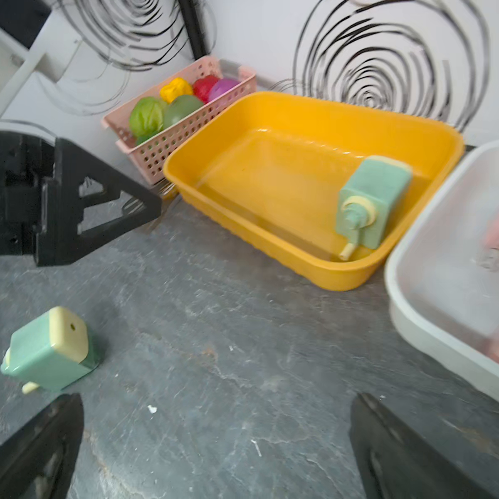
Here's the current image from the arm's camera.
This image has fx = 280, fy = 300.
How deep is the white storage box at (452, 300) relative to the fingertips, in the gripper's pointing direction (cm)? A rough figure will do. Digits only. 17
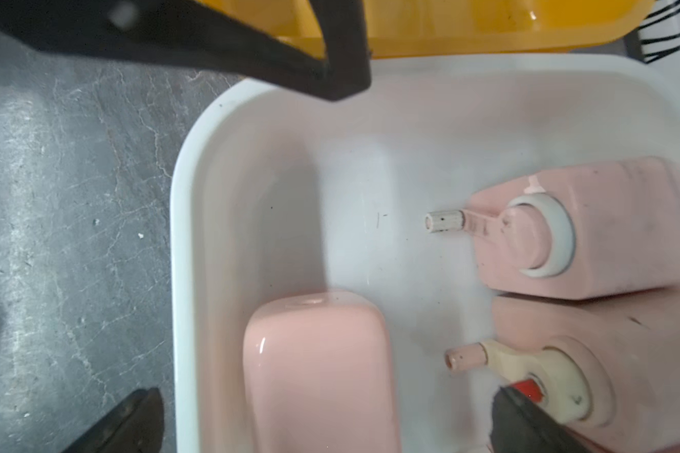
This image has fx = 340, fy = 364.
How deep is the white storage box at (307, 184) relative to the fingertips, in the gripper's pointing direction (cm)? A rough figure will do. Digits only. 13
